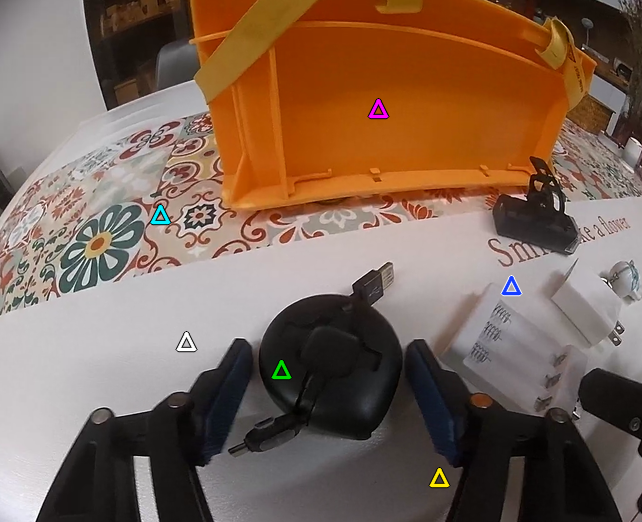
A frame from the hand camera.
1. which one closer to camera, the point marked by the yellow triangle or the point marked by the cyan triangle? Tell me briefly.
That would be the point marked by the yellow triangle.
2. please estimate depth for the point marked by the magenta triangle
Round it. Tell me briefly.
The depth is 6 inches.
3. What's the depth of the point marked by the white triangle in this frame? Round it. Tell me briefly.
Around 5 inches.
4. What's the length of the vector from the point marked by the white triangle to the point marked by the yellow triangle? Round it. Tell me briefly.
roughly 5 inches
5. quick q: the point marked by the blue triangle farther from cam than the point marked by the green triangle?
yes
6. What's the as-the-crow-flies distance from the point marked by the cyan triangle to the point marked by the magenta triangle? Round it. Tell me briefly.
Roughly 7 inches.
